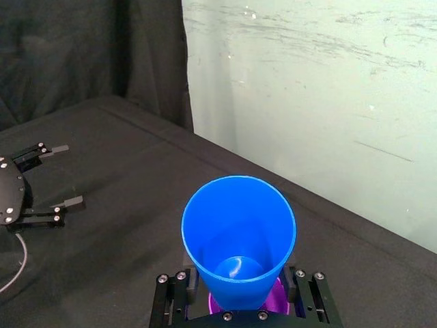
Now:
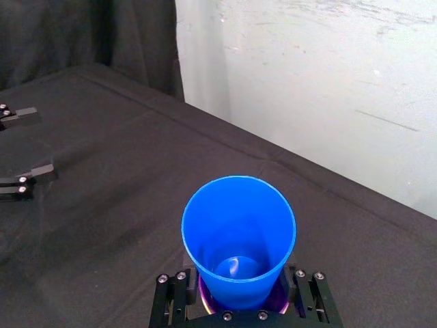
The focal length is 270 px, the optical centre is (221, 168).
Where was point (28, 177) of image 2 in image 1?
[61, 207]
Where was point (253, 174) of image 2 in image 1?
hidden
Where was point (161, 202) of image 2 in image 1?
[173, 228]
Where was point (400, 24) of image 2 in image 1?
[390, 66]
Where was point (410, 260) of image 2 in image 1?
[400, 287]
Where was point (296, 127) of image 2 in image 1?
[299, 155]
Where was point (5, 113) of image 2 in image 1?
[42, 150]
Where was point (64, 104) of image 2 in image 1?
[84, 134]
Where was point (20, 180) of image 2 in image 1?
[55, 210]
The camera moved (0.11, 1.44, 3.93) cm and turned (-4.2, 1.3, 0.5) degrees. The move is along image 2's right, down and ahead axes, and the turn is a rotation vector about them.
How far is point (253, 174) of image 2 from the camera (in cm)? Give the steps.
In image 1: hidden, so can't triangulate
Depth ≈ 38.5 cm
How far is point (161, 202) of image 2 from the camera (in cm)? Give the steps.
In image 1: (173, 228)
Lens distortion: small
Without the rotation = (173, 228) rotated by (4.2, -1.3, -0.5) degrees = (168, 208)
Parallax in x = 168 - 161 = 7 px, too small to triangulate
Depth ≈ 35.4 cm
